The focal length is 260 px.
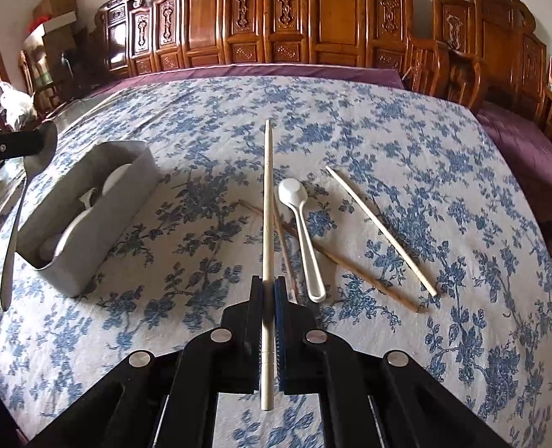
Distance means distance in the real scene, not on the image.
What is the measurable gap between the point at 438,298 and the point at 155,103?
664 millimetres

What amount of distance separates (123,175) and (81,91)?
179.0 centimetres

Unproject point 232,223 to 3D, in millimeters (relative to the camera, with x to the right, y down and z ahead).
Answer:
(-44, -1, 264)

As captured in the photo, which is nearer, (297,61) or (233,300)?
(233,300)

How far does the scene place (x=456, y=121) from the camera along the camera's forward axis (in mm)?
418

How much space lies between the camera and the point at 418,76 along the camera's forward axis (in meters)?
0.716

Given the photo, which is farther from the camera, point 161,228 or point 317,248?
point 161,228

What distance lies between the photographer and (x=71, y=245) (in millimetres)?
190

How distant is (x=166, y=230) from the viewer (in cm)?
26.2

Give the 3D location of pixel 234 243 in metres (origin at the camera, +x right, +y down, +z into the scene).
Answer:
(-0.039, 0.018, 0.247)

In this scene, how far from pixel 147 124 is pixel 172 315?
420 millimetres

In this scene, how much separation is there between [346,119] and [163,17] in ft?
4.780

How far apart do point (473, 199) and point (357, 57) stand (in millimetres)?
1028

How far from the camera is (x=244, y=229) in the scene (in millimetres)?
258

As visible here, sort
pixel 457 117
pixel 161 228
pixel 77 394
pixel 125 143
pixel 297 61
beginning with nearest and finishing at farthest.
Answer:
1. pixel 77 394
2. pixel 161 228
3. pixel 125 143
4. pixel 457 117
5. pixel 297 61

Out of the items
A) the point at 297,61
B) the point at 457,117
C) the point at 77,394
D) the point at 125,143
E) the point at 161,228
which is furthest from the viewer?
the point at 297,61

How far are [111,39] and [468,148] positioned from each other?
2066mm

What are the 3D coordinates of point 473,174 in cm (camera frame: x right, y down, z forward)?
(29.4, -7.2, 30.1)

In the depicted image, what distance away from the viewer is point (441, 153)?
335mm

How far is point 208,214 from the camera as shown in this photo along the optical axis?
274mm

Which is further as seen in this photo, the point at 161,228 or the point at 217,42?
the point at 217,42

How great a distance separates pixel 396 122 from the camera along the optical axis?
0.401 meters

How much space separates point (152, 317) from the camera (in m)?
0.197
